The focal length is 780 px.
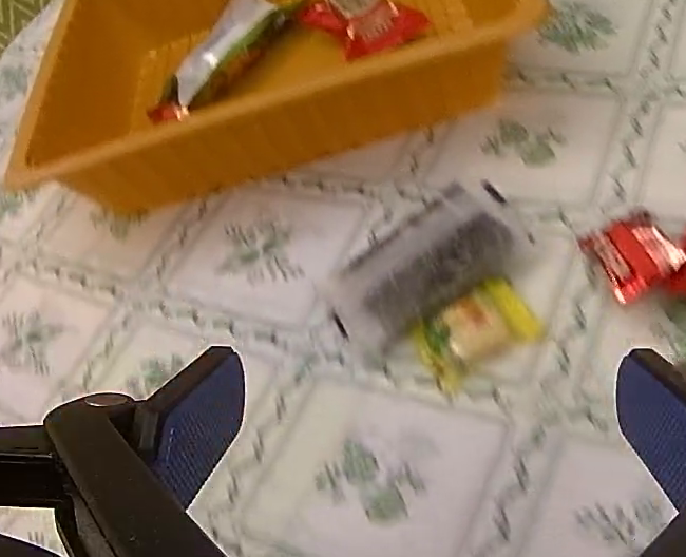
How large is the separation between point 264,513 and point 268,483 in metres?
0.012

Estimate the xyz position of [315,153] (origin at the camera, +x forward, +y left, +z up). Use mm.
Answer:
(392, 14, 62)

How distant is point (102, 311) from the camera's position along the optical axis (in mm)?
378

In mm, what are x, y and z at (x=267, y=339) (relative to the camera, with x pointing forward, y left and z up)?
(337, 32, -26)

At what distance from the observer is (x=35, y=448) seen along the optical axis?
0.288 ft

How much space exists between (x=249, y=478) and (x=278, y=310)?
80 millimetres

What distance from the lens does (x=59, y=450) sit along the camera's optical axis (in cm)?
8.5

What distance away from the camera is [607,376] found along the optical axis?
0.274 meters

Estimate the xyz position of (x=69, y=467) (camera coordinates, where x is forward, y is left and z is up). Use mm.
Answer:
(82, 30, -21)

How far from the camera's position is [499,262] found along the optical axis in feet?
1.022

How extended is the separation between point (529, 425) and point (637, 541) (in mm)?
59

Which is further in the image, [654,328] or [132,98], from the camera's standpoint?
[132,98]

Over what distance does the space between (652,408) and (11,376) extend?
13.21 inches

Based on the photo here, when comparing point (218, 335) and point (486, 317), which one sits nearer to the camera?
point (486, 317)

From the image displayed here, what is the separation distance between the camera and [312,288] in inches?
13.67

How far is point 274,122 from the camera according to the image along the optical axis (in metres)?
0.360

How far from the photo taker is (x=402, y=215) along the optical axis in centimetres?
35.7

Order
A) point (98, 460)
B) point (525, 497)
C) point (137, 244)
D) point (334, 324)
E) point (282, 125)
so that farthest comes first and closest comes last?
point (137, 244) > point (282, 125) > point (334, 324) > point (525, 497) > point (98, 460)

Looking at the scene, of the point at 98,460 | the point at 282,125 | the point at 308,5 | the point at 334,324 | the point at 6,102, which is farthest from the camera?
the point at 6,102

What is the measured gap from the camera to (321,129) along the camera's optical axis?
1.219 feet

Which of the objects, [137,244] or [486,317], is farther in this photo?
[137,244]

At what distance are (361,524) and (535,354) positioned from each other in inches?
3.54

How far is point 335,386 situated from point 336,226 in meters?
0.088
